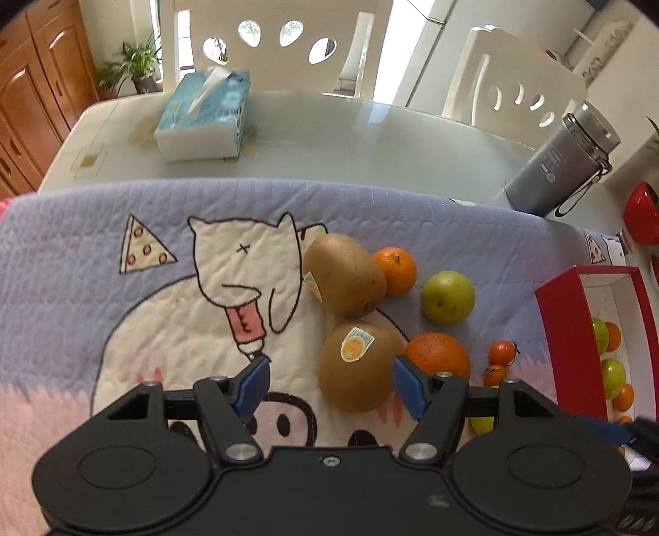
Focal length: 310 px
Question: If I'm looking through this camera, how far away is the point at (x=371, y=78) (cm)?
Answer: 43.3 centimetres.

Question: Between the point at (x=452, y=383) and the point at (x=445, y=471), which is nearer the lens?
Answer: The point at (x=445, y=471).

Question: what depth is the point at (x=400, y=65) at
I need it in cm.
Answer: 86.9 centimetres.

Question: Tell me the distance between the camera and the point at (x=443, y=419). I need it in cm.
Answer: 7.2 centimetres.

Question: Judging by depth only, is the point at (x=519, y=393) nearer to the viewer than the point at (x=134, y=165)?
Answer: Yes.

